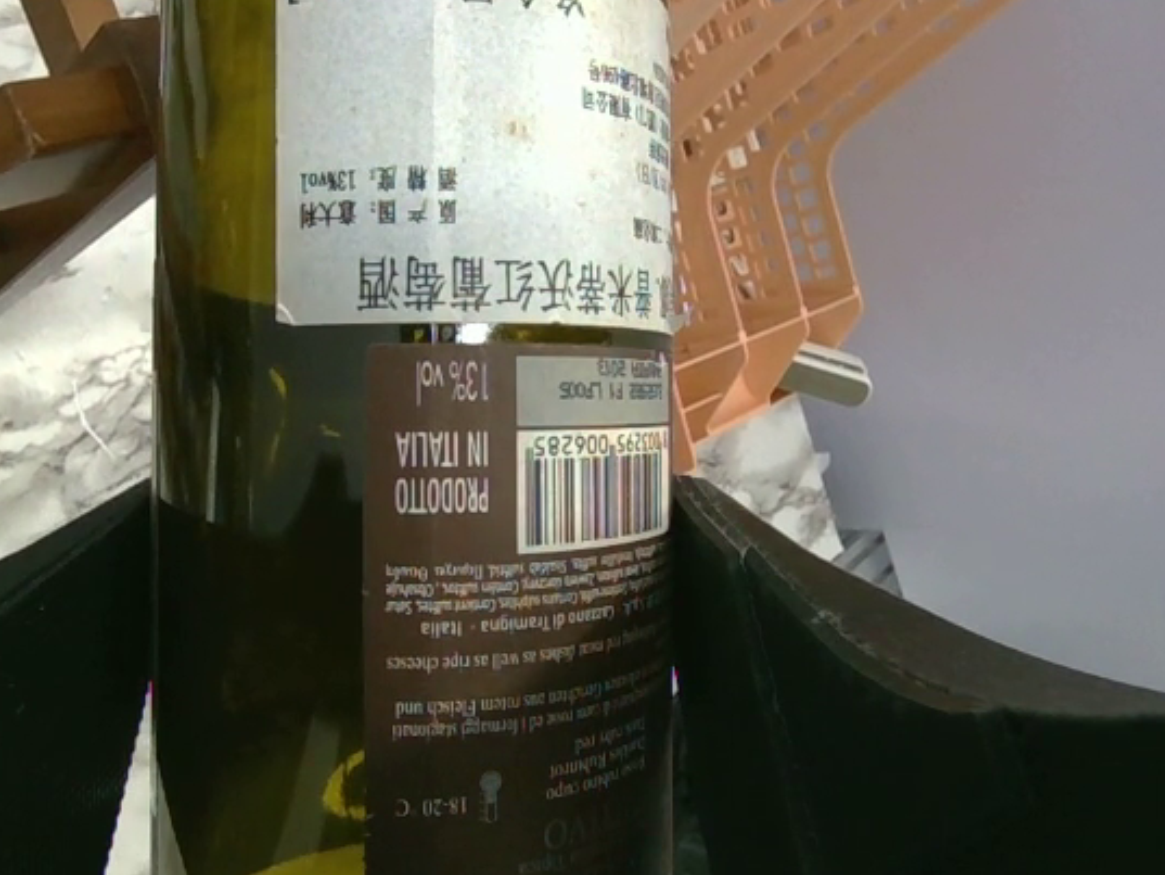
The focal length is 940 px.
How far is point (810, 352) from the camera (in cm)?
71.6
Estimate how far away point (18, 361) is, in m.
0.42
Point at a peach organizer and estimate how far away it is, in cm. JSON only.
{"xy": [864, 3], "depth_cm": 50.4}
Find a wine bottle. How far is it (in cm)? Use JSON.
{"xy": [411, 292], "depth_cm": 10.3}
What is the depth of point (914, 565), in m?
0.83
